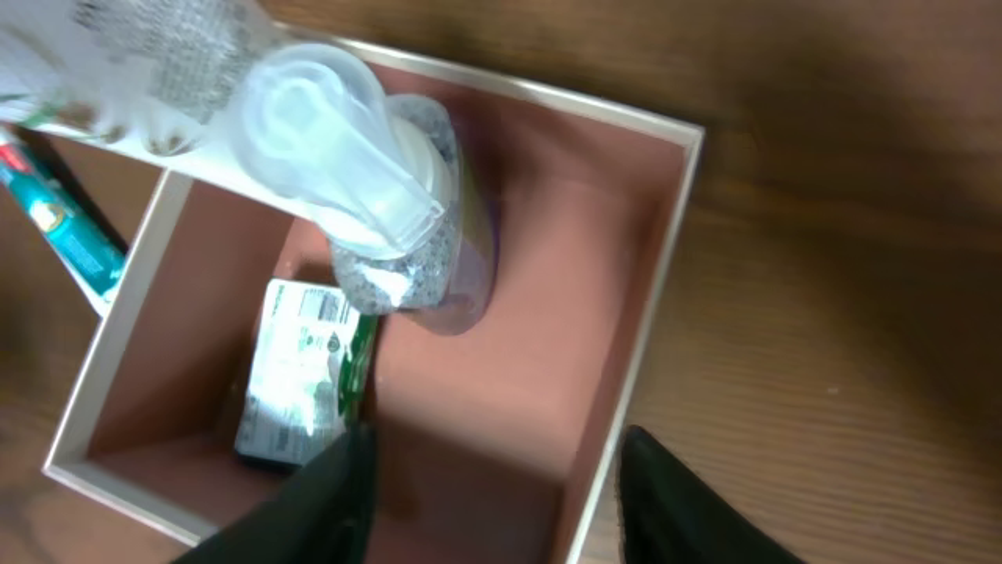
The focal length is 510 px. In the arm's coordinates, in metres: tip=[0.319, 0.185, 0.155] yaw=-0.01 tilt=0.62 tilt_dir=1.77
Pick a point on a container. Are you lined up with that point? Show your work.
Container: at (503, 398)
Spot straight below the gripper: (545, 408)
Offset right in the picture: about -0.021 m
Offset up in the picture: about 0.004 m
Picture right, in the arm's axes = (cos(yaw), sin(yaw)) = (cos(-0.01), sin(-0.01)) = (1.000, -0.010)
Picture up, in the arm's axes = (-sin(yaw), cos(yaw)) = (0.010, 1.000)
Move = offset right * picture right + offset up * picture up = -0.021 * (1.000, -0.010) + 0.004 * (0.010, 1.000) = (-0.021, 0.004) m
Target = tip + move = (0.319, 0.185) + (-0.021, 0.004) = (0.298, 0.189) m
Distance to move = sqrt((-0.021)^2 + 0.004^2) = 0.021 m
Lined up (within 0.02 m)? 0.021 >= 0.02, so no
